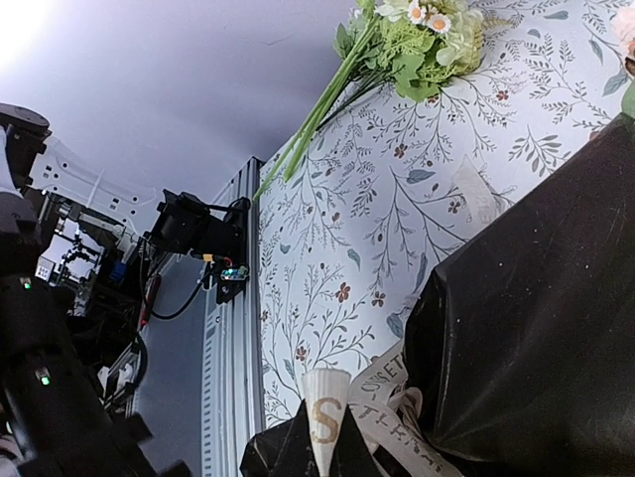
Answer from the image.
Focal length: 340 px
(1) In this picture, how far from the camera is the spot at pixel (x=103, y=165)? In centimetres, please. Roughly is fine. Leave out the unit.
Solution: 64
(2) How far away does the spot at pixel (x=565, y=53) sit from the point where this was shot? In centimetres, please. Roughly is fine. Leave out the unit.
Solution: 23
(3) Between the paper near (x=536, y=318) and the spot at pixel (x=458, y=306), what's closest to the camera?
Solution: paper near (x=536, y=318)
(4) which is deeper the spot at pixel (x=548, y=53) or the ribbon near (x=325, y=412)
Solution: spot at pixel (x=548, y=53)
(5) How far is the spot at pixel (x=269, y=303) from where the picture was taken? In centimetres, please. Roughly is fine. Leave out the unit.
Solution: 41
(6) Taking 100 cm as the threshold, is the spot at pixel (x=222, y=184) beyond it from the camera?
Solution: No
